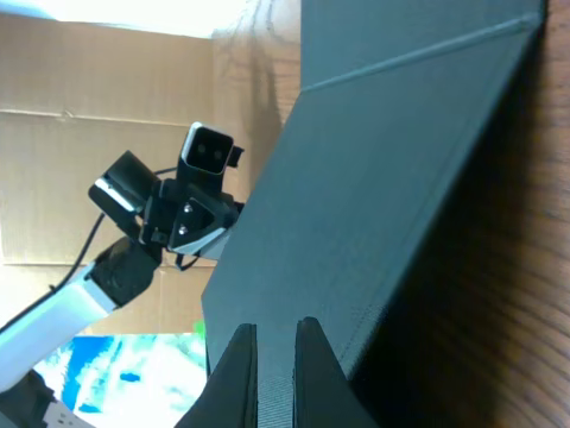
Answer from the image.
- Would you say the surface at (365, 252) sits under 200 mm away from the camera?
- yes
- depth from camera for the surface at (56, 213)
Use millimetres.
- 938 mm
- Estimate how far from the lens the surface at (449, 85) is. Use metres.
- 0.131 m
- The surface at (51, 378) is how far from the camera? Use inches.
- 42.4 in
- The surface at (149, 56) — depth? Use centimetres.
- 90.7 cm
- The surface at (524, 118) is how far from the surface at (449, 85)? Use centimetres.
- 2.6 cm
